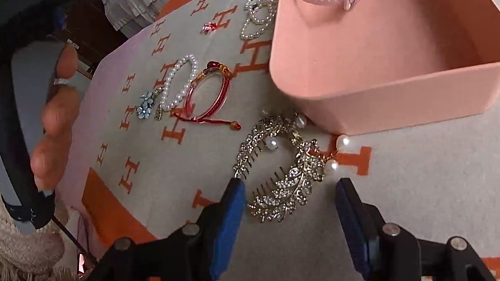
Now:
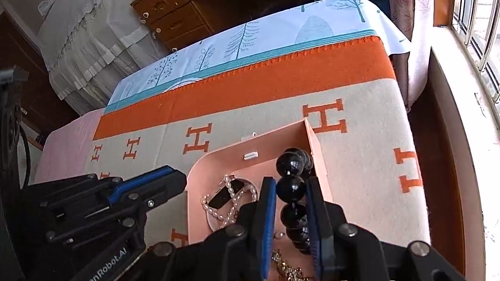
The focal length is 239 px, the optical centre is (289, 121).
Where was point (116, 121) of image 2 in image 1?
out of view
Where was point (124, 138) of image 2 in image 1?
[194, 2]
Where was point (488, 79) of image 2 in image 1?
out of view
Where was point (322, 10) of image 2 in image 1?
out of view
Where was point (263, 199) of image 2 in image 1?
on the gripper
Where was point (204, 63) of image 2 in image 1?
out of view
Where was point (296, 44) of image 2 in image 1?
out of view
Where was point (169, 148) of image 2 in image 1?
out of view
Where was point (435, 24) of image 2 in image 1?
out of view
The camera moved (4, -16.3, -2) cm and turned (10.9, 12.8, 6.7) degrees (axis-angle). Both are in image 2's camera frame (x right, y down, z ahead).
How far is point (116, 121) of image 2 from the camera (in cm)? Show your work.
Same point in image 1: out of view, so can't triangulate
Estimated depth ≈ 44.7 cm
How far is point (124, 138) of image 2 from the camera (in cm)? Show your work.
Same point in image 1: (194, 2)
Lens distortion: too large to triangulate
Estimated depth ≈ 39.2 cm
